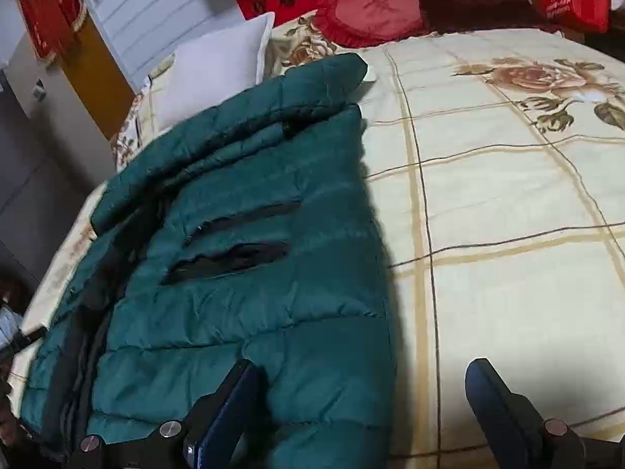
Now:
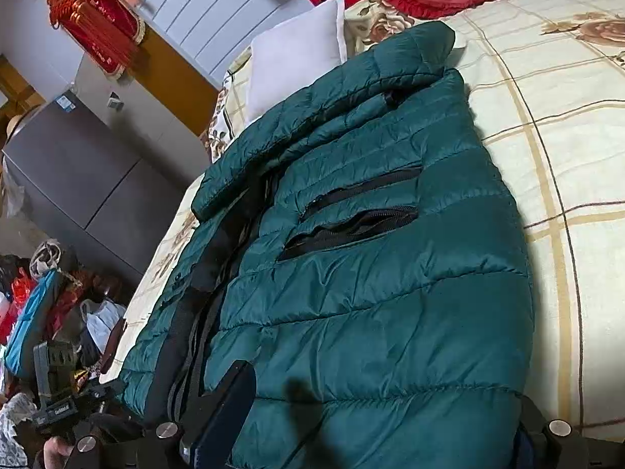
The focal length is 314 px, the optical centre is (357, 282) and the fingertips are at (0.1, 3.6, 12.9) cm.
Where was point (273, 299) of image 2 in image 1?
[153, 325]
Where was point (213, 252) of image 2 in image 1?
[104, 269]
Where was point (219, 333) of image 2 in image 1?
[105, 355]
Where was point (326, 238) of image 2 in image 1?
[205, 267]
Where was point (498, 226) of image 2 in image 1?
[359, 269]
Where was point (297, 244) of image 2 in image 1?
[179, 269]
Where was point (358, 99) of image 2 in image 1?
[257, 126]
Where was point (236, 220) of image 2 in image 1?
[128, 238]
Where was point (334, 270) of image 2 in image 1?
[207, 301]
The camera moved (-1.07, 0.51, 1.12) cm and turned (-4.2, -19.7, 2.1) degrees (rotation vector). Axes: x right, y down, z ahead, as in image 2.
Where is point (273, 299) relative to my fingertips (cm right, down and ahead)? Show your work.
Same point in image 1: (153, 325)
Lens distortion: too large to triangulate
Depth by eye ~ 18.7 cm
Right of the camera = (x - centre x) * depth / focal length = (273 - 357) * 18.7 / 314 = -5.0 cm
Down from the camera = (y - centre y) * depth / focal length = (299 - 282) * 18.7 / 314 = 1.0 cm
Offset = (right, down, depth) - fingertips = (-5.0, 1.0, 18.7) - (0.1, 3.6, 12.9) = (-5.1, -2.6, 5.8) cm
Is that point where the fingertips would close? no
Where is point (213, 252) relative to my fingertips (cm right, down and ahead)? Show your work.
Same point in image 1: (104, 269)
Lens distortion: too large to triangulate
Depth by eye ~ 28.5 cm
Right of the camera ~ -14.2 cm
Down from the camera ~ -2.9 cm
Offset = (right, down, depth) - fingertips = (-14.2, -2.9, 28.5) - (0.1, 3.6, 12.9) = (-14.3, -6.5, 15.6) cm
Is that point where the fingertips would close? no
